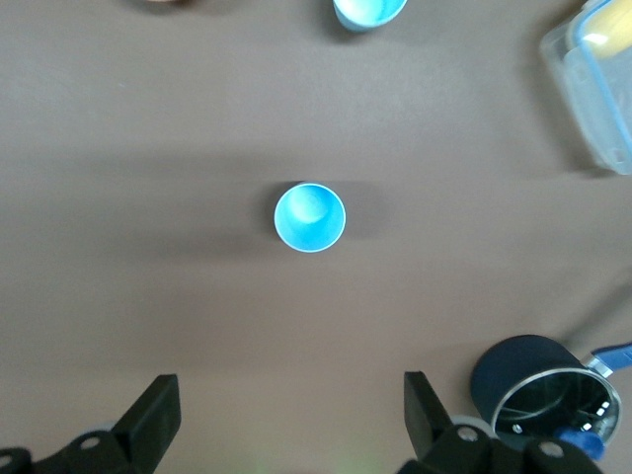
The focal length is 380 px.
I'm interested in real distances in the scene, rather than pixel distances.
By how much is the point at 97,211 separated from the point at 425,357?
49.5 centimetres

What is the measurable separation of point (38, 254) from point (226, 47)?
1.200 feet

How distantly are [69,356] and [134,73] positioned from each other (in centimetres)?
41.1

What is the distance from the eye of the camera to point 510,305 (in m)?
0.540

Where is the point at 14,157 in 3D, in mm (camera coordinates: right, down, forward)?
(-373, -99, 464)

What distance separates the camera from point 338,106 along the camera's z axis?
45.3cm

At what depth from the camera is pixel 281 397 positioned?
0.580 m

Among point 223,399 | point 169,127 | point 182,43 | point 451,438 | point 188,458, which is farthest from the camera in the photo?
point 188,458

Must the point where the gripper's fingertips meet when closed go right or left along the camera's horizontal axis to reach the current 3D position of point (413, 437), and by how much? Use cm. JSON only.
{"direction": "right", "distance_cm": 4.4}

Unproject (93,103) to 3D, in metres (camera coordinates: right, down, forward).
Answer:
(-0.265, -0.160, 0.446)

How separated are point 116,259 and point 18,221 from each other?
0.423 feet

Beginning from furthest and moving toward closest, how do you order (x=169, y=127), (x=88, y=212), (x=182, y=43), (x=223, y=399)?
1. (x=223, y=399)
2. (x=88, y=212)
3. (x=169, y=127)
4. (x=182, y=43)

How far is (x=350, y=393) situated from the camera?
0.580m

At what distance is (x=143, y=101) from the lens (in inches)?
17.58

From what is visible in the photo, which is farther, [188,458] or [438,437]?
[188,458]

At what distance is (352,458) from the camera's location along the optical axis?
62.4 cm

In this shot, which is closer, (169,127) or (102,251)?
(169,127)

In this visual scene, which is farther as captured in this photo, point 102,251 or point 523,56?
point 102,251

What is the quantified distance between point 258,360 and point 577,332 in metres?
0.469

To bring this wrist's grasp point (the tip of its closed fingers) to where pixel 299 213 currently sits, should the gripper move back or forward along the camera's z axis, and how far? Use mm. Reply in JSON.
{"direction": "forward", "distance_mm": 313}

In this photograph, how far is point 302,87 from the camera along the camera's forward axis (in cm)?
44.5

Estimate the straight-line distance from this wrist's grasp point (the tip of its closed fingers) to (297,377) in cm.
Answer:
43.2

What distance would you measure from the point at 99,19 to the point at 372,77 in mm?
311

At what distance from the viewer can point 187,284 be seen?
0.521 m

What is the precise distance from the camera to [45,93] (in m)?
0.442

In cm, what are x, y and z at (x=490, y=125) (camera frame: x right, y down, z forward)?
(20.9, -13.7, 46.2)

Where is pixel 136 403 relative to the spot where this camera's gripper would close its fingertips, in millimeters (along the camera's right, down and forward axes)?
(-49, -6, -40)
